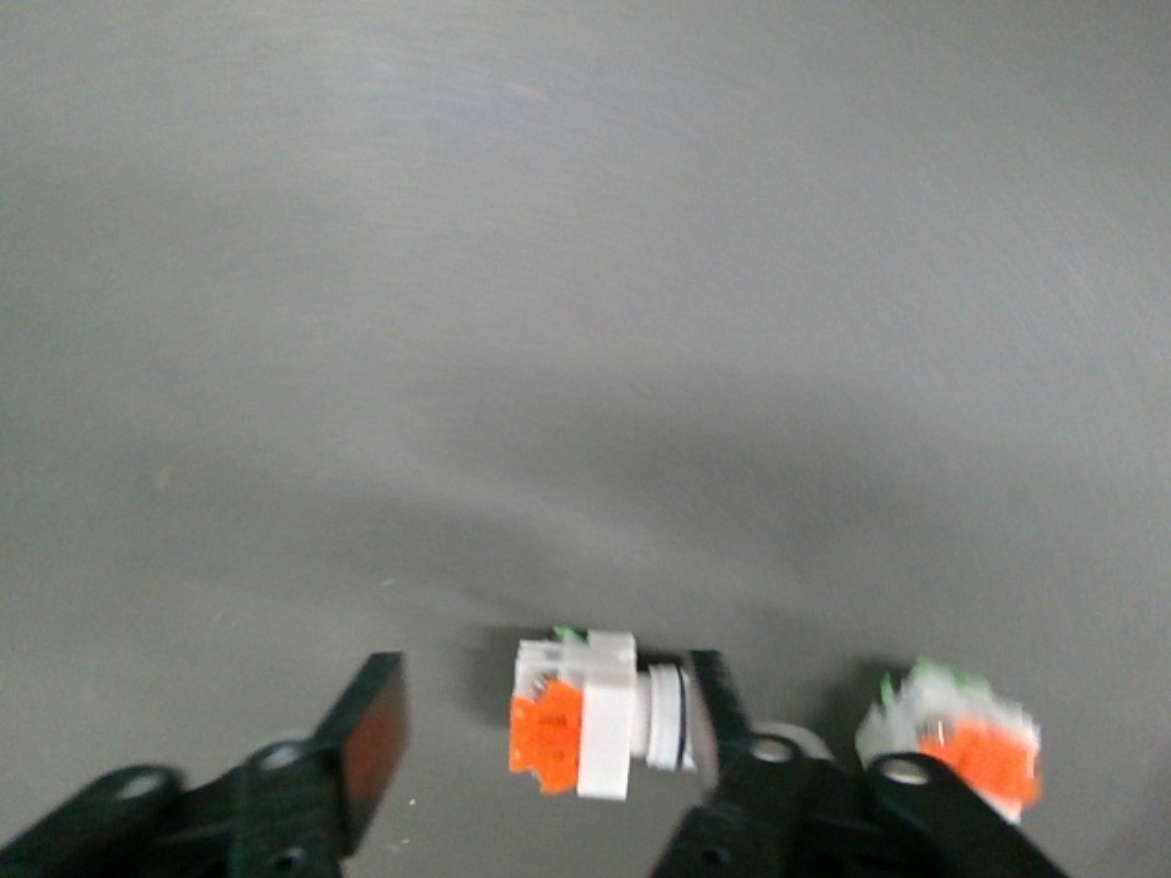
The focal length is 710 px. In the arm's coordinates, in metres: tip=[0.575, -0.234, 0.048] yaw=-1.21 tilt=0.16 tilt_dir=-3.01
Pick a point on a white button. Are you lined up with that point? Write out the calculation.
White button: at (586, 716)
Spot straight below the gripper: (564, 605)
Error right in the image ≈ 0.008 m
Error up in the image ≈ -0.019 m
Image right, in the arm's axes = (cos(yaw), sin(yaw)) = (cos(-1.21), sin(-1.21)) = (0.353, -0.936)
Image up, in the arm's axes = (-sin(yaw), cos(yaw)) = (0.936, 0.353)
Move = error right · image right + error up · image up = 0.008 · (0.353, -0.936) + (-0.019) · (0.936, 0.353) = (-0.015, -0.014) m
New position = tip + move = (0.575, -0.234) + (-0.015, -0.014) = (0.560, -0.248) m
Length of the move = √((-0.015)² + (-0.014)²) = 0.021 m
Lined up (within 0.02 m)? 0.021 ≥ 0.02, so no
